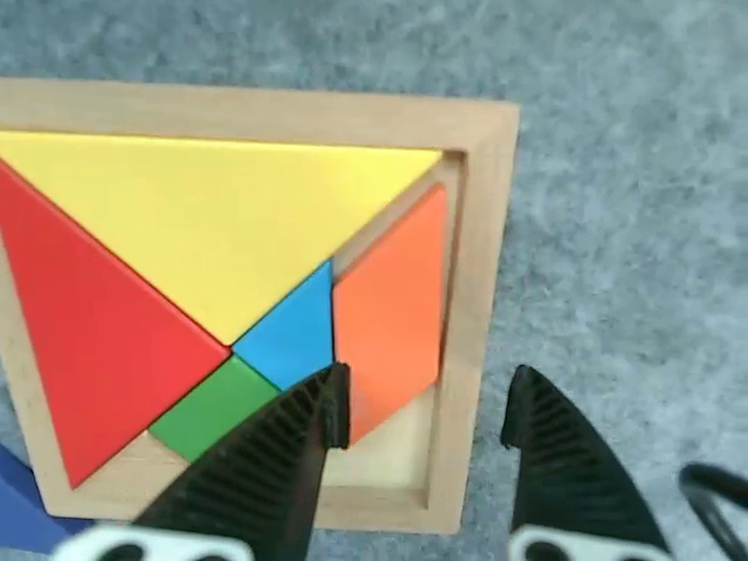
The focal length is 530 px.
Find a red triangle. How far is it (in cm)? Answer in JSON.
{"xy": [94, 351], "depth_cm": 13.2}
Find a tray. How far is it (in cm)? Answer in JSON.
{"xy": [482, 234], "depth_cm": 11.9}
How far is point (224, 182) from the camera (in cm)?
11.3
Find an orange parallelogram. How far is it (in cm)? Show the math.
Position in the image: (392, 310)
Endpoints: (333, 310), (441, 316)
Size in pixels = sqrt((441 - 333)**2 + (316 - 310)**2) = 108 px
Real size ~ 2.6 cm
Depth = focal length * real size / size in pixels = 530 * 2.6 / 108 = 12.8 cm
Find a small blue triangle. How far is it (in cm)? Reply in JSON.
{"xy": [286, 339], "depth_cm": 12.9}
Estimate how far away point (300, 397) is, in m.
0.109
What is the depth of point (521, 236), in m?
0.126
